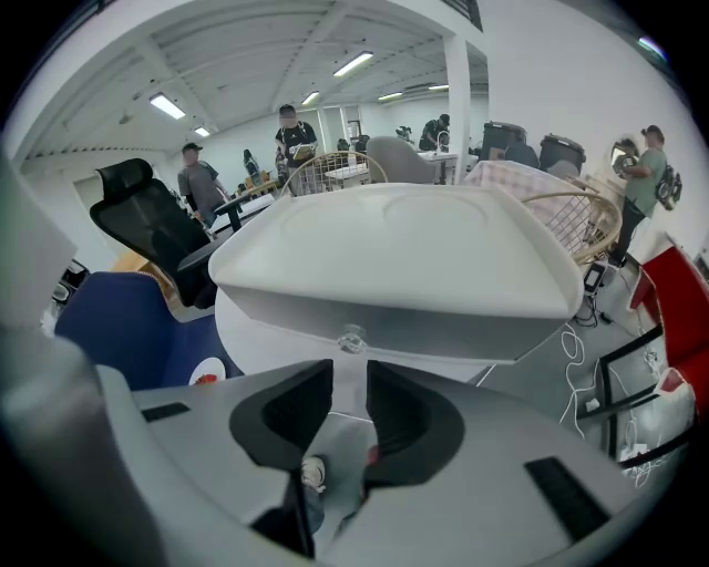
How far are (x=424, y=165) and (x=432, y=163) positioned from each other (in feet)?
0.198

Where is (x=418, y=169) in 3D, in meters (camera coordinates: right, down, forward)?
(0.360, -0.603, 0.773)

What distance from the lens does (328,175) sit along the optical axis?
1604 millimetres

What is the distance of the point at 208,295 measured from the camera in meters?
0.588

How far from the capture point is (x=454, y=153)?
1.958 metres

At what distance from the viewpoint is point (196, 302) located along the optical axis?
0.586 m

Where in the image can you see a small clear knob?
(351, 340)

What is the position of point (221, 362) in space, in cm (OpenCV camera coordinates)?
(-36.1, 22.6, 36.7)

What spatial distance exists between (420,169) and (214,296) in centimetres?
118.4

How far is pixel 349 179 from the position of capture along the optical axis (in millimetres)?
1528

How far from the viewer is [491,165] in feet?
2.119

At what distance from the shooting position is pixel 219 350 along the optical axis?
1.337 feet

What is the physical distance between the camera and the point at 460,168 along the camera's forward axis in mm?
2078
